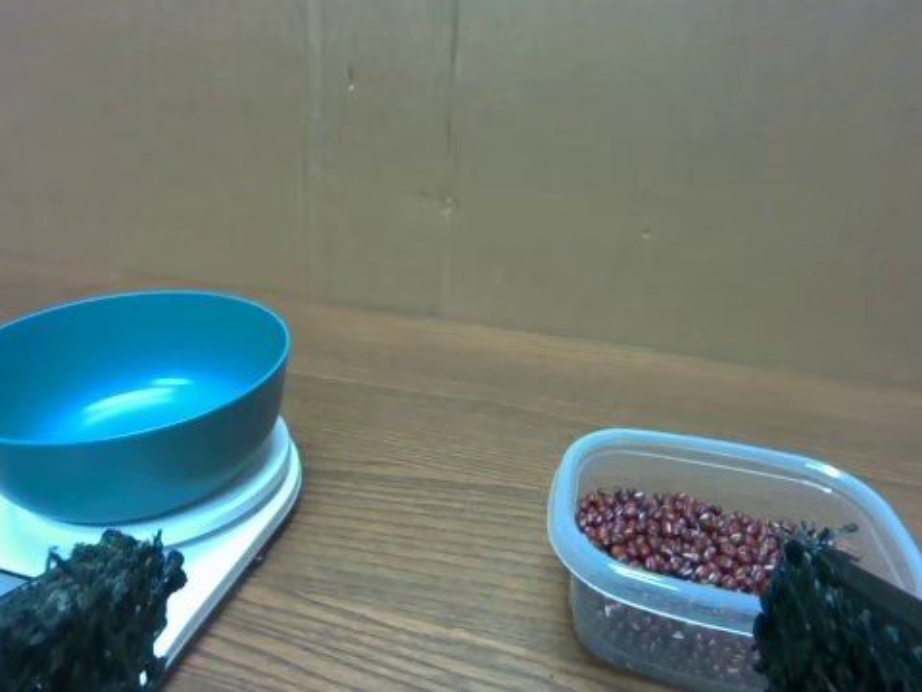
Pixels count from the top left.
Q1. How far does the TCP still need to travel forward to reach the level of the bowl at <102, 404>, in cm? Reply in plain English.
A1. In the pointing direction, the distance still to close between the jaws and the bowl at <102, 404> is 25.8 centimeters.

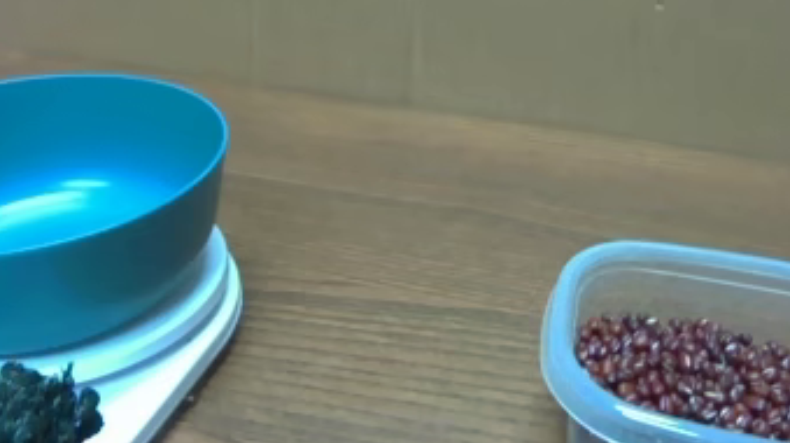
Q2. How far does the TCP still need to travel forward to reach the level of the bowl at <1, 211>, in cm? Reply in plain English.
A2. In the pointing direction, the distance still to close between the jaws and the bowl at <1, 211> is 25.9 centimeters.

